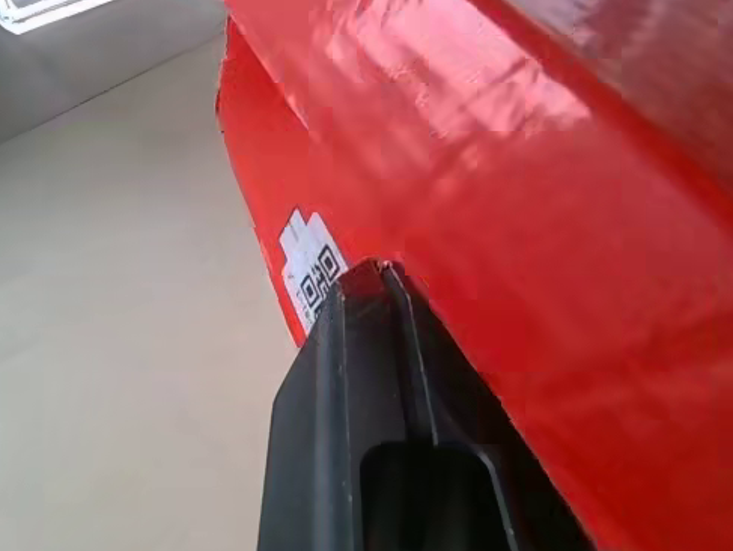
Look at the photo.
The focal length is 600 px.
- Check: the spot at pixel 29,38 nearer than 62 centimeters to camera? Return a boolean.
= True
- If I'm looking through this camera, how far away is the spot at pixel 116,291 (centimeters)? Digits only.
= 18.7
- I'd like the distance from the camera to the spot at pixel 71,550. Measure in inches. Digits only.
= 5.6
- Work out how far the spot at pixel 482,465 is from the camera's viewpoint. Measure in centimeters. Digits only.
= 6.4
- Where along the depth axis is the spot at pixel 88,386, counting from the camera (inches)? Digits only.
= 6.6
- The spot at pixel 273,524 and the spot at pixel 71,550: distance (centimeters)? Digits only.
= 11.0
